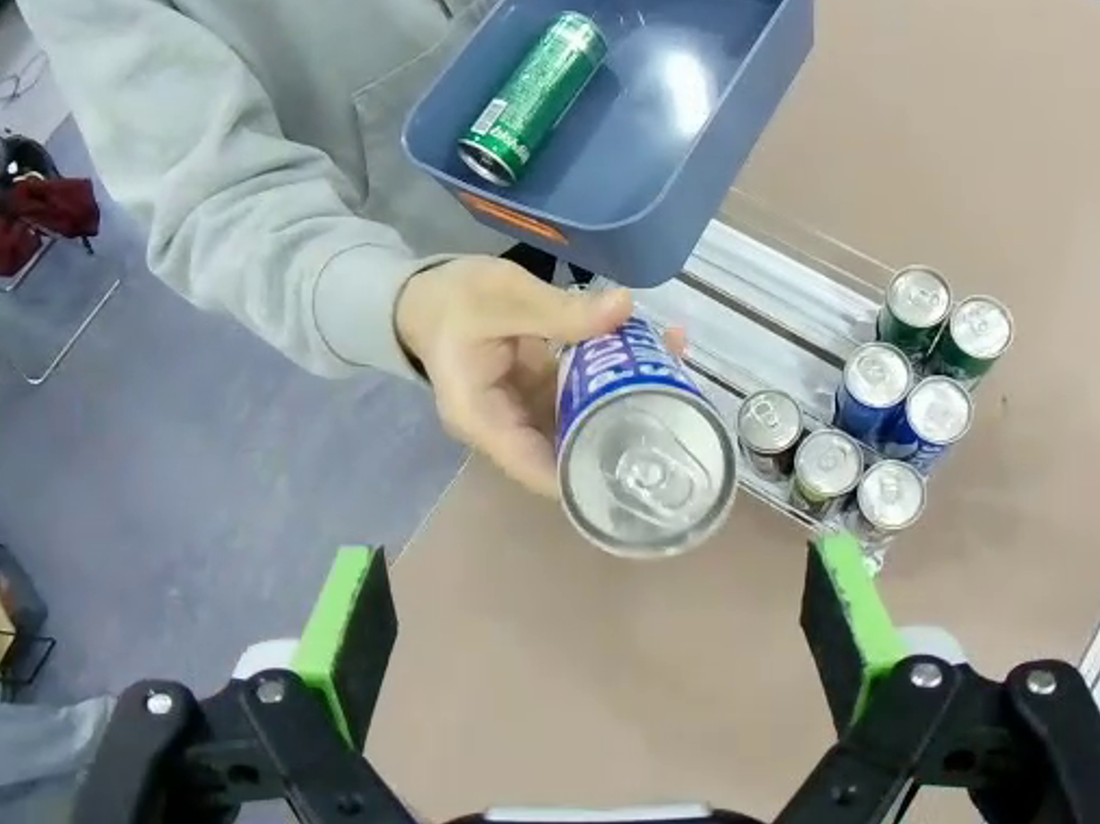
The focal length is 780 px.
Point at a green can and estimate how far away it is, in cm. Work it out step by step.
Location: (565, 57)
Opposite edges: (510, 78), (560, 116)
Size in pixels = sqrt((560 - 510)**2 + (116 - 78)**2) = 63 px
Actual size ~ 4.6 cm
Distance from the camera = focal length * actual size / size in pixels = 780 * 4.6 / 63 = 57.0 cm
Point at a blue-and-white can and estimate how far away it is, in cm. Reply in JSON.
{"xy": [879, 376], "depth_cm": 55.9}
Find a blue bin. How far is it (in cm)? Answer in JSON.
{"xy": [706, 24], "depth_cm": 58.3}
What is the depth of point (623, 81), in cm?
58.3
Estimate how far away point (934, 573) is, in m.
0.619
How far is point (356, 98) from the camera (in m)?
0.586
